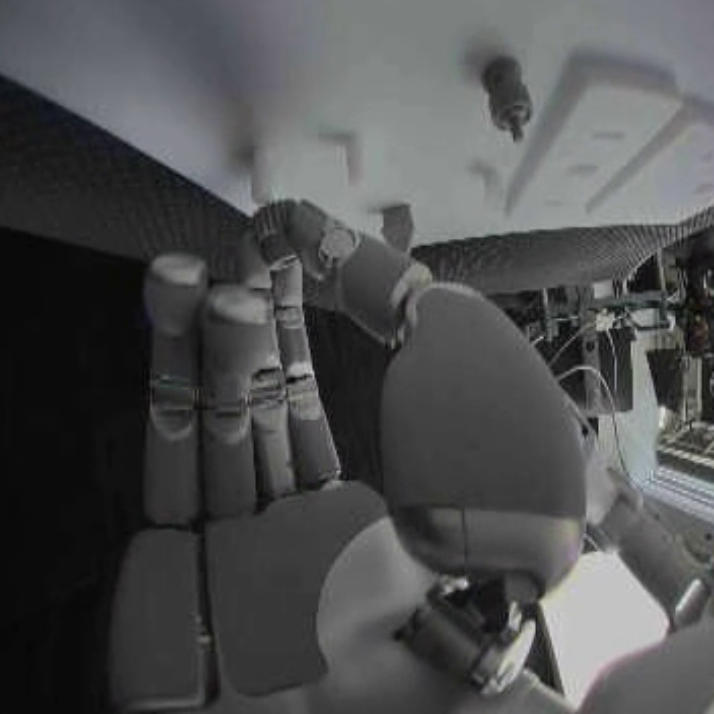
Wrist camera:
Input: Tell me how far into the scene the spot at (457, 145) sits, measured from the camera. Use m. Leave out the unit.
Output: 0.102
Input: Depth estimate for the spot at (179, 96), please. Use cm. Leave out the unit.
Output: 6.0
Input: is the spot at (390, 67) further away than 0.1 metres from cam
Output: No
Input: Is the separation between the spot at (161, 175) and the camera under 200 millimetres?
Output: Yes
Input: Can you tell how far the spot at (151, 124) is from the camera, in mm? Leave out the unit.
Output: 65
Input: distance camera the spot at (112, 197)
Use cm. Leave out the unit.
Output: 9.7
